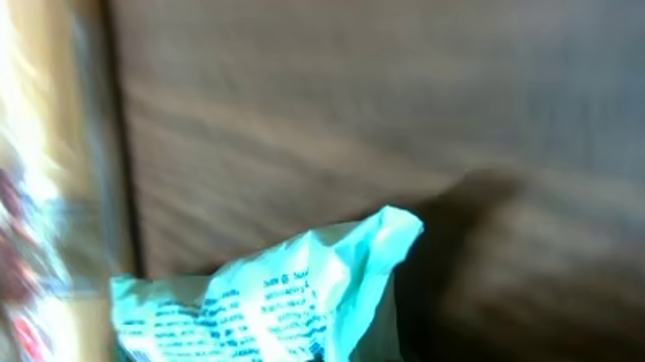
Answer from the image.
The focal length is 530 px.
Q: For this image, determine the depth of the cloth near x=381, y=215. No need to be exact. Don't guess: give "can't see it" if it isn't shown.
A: can't see it
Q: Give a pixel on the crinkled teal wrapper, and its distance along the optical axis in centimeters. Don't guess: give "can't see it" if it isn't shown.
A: x=267, y=323, 10 centimetres
